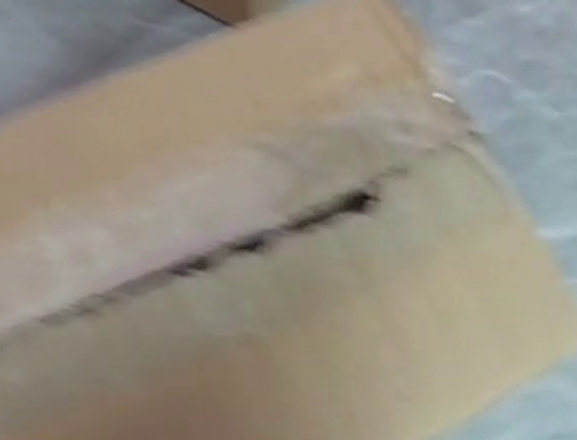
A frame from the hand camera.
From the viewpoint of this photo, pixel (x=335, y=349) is 0.18 metres away.
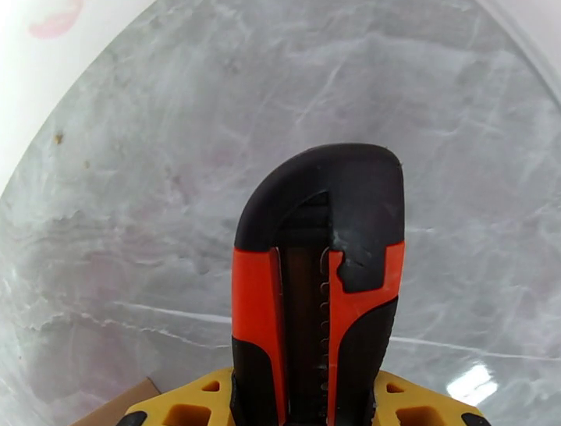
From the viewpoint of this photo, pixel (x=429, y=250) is 0.17 metres away.
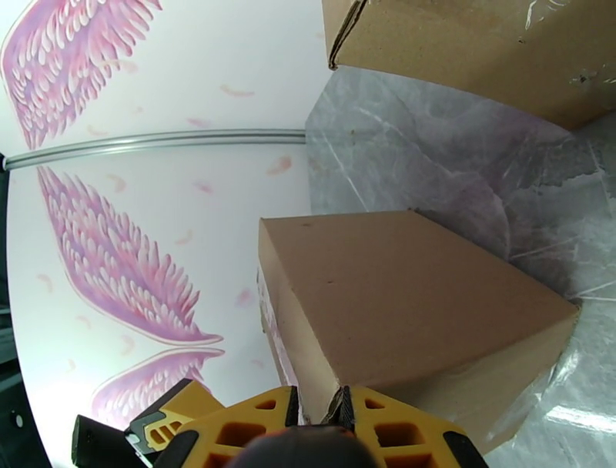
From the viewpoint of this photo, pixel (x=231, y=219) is 0.79 metres away.
